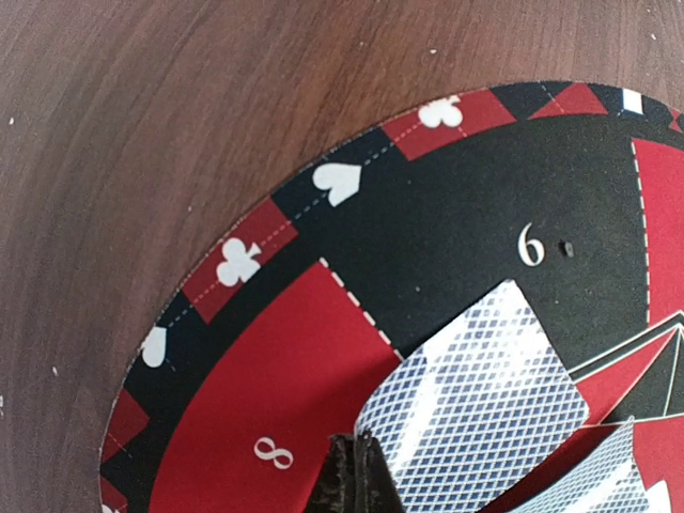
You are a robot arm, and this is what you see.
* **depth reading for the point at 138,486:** 4.2 in
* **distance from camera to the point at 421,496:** 4.1 in
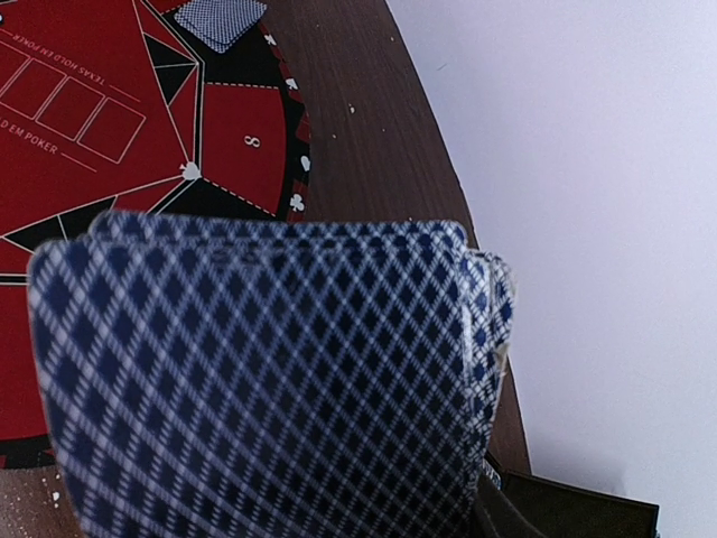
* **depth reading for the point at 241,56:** 12.1 in
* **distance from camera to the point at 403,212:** 16.2 in
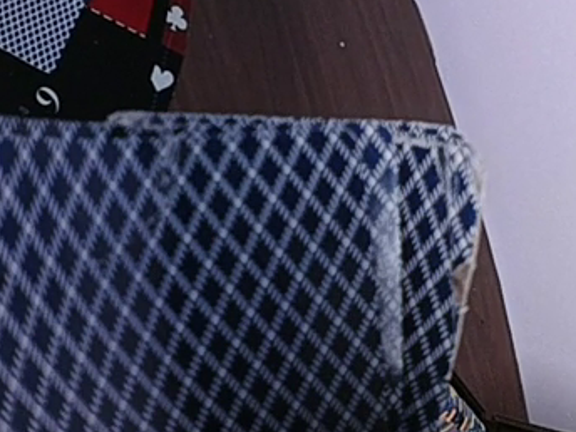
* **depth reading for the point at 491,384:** 19.1 in
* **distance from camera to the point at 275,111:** 13.7 in
